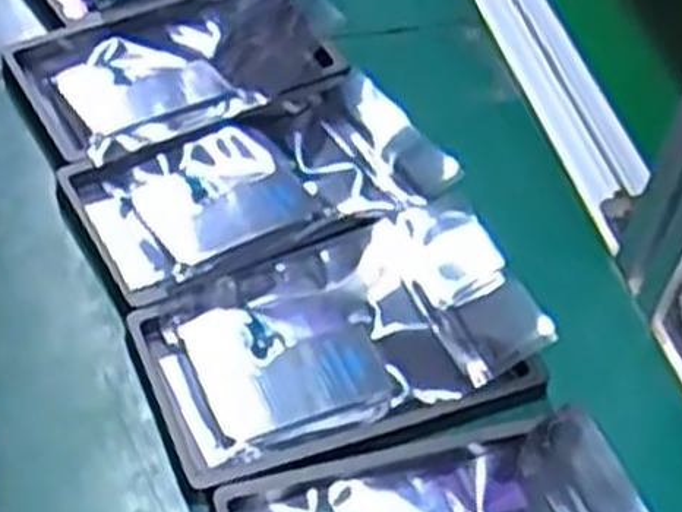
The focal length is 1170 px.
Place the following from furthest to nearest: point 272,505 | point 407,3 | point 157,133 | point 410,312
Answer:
point 407,3, point 157,133, point 410,312, point 272,505

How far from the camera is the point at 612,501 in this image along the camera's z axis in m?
0.440

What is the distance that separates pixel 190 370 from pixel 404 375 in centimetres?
9.1

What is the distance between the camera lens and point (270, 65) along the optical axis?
0.610 metres

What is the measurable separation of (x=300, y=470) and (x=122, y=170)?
7.13 inches

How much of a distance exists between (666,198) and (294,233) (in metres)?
0.161

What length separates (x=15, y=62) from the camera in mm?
598

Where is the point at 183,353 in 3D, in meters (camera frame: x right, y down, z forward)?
(-0.068, 0.042, 0.501)

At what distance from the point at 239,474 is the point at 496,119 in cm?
25.4

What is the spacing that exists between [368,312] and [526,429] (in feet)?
0.275

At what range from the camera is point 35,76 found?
0.599 metres

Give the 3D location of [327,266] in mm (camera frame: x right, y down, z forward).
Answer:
(-6, 5, 525)

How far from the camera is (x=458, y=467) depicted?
47.6cm

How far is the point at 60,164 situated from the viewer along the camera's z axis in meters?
0.554

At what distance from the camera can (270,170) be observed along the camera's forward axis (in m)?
0.577

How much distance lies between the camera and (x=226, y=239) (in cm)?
53.8

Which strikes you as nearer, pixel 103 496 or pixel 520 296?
pixel 103 496

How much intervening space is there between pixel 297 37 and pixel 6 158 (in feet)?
0.533

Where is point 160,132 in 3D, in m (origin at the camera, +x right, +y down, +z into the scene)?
(-0.089, -0.061, 0.576)

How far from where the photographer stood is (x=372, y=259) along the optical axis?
0.519 meters

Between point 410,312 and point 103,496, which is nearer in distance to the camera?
point 103,496

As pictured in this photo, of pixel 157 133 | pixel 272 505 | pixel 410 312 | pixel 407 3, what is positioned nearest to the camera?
pixel 272 505

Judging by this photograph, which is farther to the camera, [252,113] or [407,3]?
[407,3]
